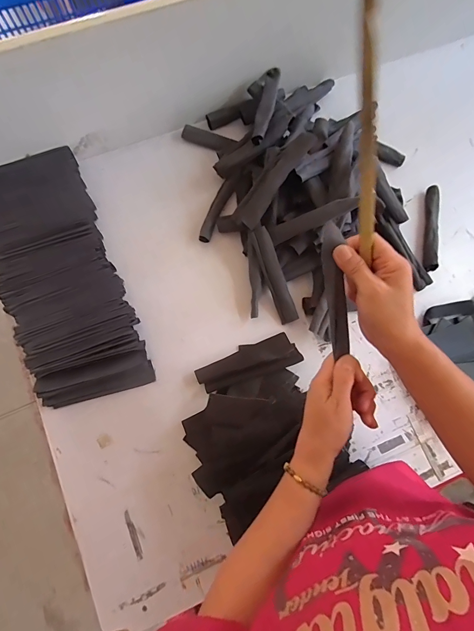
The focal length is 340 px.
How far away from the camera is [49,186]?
689mm

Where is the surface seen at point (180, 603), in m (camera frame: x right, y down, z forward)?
(-0.094, 0.473, 0.564)

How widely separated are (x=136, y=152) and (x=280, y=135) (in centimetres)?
31.0

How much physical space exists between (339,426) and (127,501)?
43.2 cm

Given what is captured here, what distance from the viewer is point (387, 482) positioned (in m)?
0.465

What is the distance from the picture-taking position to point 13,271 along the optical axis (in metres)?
0.641

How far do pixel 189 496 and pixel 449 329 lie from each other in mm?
588

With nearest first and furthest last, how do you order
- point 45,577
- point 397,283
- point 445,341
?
point 397,283, point 445,341, point 45,577

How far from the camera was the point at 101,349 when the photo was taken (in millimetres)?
624

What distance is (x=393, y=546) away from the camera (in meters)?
0.282

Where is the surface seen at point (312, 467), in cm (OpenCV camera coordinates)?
(8.1, 16.5, 37.1)

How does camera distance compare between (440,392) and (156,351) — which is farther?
(156,351)

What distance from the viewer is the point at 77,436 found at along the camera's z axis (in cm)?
61.6

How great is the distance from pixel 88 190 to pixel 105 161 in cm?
7.7

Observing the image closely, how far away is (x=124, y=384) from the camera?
0.629 meters

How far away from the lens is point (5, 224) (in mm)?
661

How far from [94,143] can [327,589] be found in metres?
0.821

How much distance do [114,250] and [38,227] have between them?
0.492 feet

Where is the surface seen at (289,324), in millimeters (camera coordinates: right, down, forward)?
(103, 19, 678)

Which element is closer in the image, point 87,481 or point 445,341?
point 87,481

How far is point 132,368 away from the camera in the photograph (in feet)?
2.054

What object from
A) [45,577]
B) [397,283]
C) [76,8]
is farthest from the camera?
[45,577]
